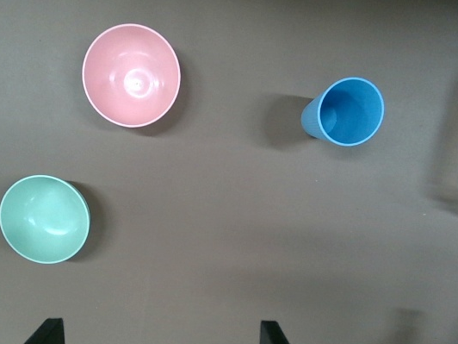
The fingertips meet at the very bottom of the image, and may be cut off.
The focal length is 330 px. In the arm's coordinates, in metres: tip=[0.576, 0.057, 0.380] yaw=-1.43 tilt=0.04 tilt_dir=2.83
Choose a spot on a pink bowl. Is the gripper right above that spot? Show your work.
Pink bowl: at (133, 75)
Where the gripper would land: (182, 207)
Offset right in the picture ≈ -0.070 m
Offset up in the picture ≈ 0.202 m
Picture right, in the arm's axes = (cos(yaw), sin(yaw)) = (cos(-1.43), sin(-1.43)) = (0.140, -0.990)
Picture up, in the arm's axes = (-sin(yaw), cos(yaw)) = (0.990, 0.140)
Move = offset right · picture right + offset up · picture up = -0.070 · (0.140, -0.990) + 0.202 · (0.990, 0.140) = (0.190, 0.098) m
Goal = tip + move = (0.576, 0.057) + (0.190, 0.098) = (0.766, 0.155) m
Length of the move = √(0.190² + 0.098²) = 0.214 m
Lined up (within 0.02 m)? 0.214 ≥ 0.02, so no
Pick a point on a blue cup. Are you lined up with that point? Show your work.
Blue cup: at (348, 112)
Where the gripper would land: (182, 207)
Offset right in the picture ≈ 0.243 m
Offset up in the picture ≈ 0.141 m
Picture right, in the arm's axes = (cos(yaw), sin(yaw)) = (cos(-1.43), sin(-1.43)) = (0.140, -0.990)
Picture up, in the arm's axes = (-sin(yaw), cos(yaw)) = (0.990, 0.140)
Move = offset right · picture right + offset up · picture up = 0.243 · (0.140, -0.990) + 0.141 · (0.990, 0.140) = (0.174, -0.221) m
Goal = tip + move = (0.576, 0.057) + (0.174, -0.221) = (0.750, -0.164) m
Length of the move = √(0.174² + (-0.221)²) = 0.281 m
Lined up (within 0.02 m)? 0.281 ≥ 0.02, so no
